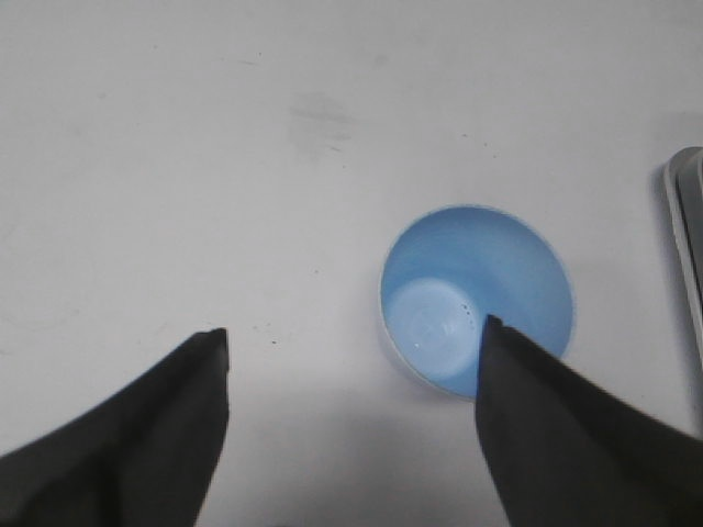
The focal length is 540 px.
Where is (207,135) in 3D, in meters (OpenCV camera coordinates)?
(-0.081, -0.058, 0.301)

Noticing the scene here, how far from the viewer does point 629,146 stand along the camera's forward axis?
0.325 m

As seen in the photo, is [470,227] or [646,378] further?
[646,378]

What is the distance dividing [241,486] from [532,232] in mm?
170

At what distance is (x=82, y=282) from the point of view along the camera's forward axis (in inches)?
10.59

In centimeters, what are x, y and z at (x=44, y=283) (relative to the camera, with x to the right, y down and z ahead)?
(-15.1, 2.2, 26.7)

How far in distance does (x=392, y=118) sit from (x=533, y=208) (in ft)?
0.314

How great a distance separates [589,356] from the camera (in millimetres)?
282

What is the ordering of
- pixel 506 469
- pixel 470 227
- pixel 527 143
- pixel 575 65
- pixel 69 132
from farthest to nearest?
pixel 575 65 → pixel 527 143 → pixel 69 132 → pixel 470 227 → pixel 506 469

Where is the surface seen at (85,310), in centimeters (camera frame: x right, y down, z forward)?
(-13.0, 3.5, 26.5)

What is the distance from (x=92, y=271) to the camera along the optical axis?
0.271 m

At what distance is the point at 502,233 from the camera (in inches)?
8.89

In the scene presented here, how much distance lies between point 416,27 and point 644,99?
14.8 centimetres

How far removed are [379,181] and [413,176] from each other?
2.0 centimetres

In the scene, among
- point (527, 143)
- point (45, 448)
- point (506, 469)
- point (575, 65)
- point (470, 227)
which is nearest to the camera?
point (45, 448)

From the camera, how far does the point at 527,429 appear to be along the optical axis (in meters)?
0.094

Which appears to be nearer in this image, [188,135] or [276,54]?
[188,135]

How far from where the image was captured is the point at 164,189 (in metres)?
0.288

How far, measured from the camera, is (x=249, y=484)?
24.6 cm

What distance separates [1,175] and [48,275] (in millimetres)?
62

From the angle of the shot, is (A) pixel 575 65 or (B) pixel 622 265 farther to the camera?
(A) pixel 575 65

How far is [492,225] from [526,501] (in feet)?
0.469

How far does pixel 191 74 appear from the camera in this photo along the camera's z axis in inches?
12.29
